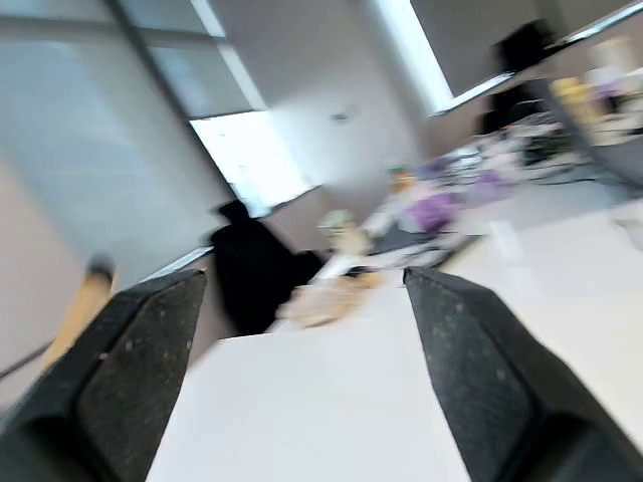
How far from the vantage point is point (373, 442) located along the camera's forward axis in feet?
1.085

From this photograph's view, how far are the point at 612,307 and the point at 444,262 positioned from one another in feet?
1.006

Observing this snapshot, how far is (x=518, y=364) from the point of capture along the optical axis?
0.056 meters

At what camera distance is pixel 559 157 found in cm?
83.0

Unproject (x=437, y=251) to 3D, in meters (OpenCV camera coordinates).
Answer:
(0.279, -0.016, 0.691)

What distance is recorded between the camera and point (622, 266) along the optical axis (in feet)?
1.251

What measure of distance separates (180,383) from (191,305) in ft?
0.069

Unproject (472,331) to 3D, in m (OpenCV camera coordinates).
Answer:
(0.034, 0.016, 0.066)

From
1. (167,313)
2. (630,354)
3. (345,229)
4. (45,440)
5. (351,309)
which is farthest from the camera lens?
(345,229)

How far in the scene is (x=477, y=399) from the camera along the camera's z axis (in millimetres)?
65

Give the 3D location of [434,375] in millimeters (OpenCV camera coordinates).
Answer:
(33, 32, 84)

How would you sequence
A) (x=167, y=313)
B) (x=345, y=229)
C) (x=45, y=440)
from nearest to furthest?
(x=45, y=440) < (x=167, y=313) < (x=345, y=229)

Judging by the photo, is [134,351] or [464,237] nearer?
[134,351]

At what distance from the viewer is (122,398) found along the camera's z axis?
6.1cm

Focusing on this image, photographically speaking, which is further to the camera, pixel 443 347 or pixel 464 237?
pixel 464 237

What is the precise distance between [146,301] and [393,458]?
322 millimetres

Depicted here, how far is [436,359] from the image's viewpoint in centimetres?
8.2

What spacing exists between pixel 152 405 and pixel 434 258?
669 mm

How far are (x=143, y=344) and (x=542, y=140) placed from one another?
44.30 inches

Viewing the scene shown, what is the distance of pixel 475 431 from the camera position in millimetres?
66

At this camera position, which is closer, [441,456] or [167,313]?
[167,313]

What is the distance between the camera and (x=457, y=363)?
72 millimetres
